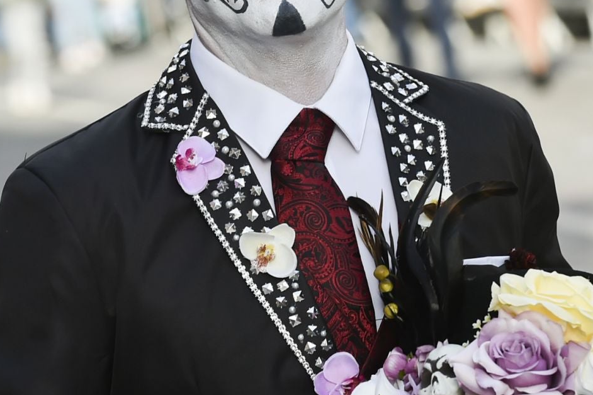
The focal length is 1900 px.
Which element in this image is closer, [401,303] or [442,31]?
[401,303]

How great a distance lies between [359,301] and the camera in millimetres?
2516

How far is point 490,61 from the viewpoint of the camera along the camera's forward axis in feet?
55.9

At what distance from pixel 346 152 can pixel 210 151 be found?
189 millimetres

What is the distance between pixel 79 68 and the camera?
23.5m

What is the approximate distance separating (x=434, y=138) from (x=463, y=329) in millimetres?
322

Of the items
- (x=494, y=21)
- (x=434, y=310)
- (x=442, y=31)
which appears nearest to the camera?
(x=434, y=310)

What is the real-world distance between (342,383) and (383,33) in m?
18.5

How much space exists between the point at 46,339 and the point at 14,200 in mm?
199

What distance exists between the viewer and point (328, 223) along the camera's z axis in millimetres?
2534

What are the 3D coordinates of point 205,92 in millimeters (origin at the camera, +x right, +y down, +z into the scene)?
(-127, -146, 2652)

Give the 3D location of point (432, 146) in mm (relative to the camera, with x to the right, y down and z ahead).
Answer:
(186, -70, 2609)

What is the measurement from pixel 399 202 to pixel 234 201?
0.22 m

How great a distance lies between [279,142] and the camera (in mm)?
2583

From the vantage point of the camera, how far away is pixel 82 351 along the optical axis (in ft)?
7.94

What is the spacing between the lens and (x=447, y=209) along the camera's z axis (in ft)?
7.98

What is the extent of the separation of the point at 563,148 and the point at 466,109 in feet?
30.3

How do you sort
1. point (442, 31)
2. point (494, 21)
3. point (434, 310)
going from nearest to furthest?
point (434, 310), point (442, 31), point (494, 21)

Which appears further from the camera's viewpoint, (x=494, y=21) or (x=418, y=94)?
(x=494, y=21)

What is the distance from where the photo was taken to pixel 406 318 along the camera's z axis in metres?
2.43

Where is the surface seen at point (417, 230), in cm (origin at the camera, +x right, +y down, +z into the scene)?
(15, 4, 245)

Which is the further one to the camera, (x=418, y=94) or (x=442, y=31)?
(x=442, y=31)

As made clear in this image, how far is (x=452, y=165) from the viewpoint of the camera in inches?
103
